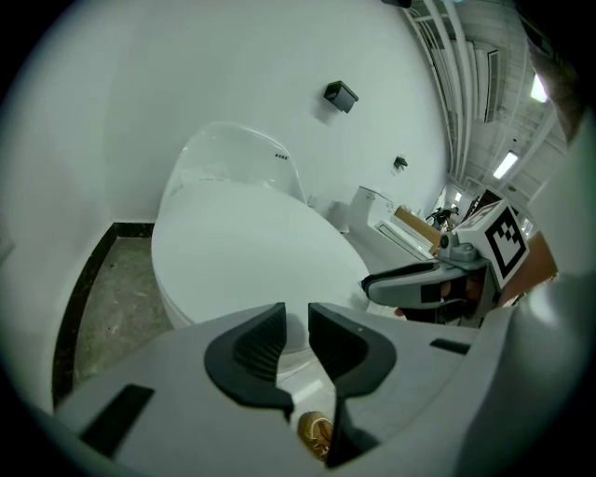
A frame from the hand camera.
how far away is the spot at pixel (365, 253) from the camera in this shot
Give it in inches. Its depth is about 39.1 in.
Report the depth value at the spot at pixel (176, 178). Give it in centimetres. Depth: 26.9 cm.
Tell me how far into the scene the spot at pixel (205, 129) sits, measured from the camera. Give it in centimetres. That's 30.1 cm.
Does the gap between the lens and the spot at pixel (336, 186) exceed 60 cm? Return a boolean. True
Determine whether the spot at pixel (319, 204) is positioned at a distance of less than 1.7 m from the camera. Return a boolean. True
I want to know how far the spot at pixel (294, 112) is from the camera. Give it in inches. Maybe 24.1 in.
